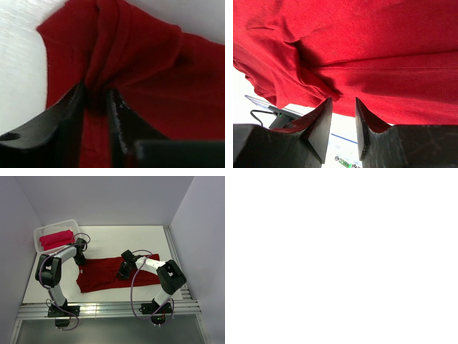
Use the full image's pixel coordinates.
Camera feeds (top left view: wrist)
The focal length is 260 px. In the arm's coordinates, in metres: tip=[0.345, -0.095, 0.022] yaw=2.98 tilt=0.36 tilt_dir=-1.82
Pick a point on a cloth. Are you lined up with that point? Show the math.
Cloth: at (114, 40)
Spot straight below the gripper: (95, 89)
Gap right in the picture ≈ 0.010 m
Gap up in the picture ≈ 0.031 m
Picture right, in the arm's axes = (cos(yaw), sin(yaw)) = (cos(2.98), sin(2.98)) = (-0.987, 0.161)
Picture up, in the arm's axes = (-sin(yaw), cos(yaw)) = (-0.161, -0.987)
Move = gap right × picture right + gap up × picture up = 0.010 × (-0.987, 0.161) + 0.031 × (-0.161, -0.987) = (-0.015, -0.029) m
New position = tip + move = (0.345, -0.095) + (-0.015, -0.029) = (0.330, -0.124) m
Distance to move = √((-0.015)² + (-0.029)²) = 0.033 m
Lined up (within 0.02 m)? 0.033 ≥ 0.02, so no
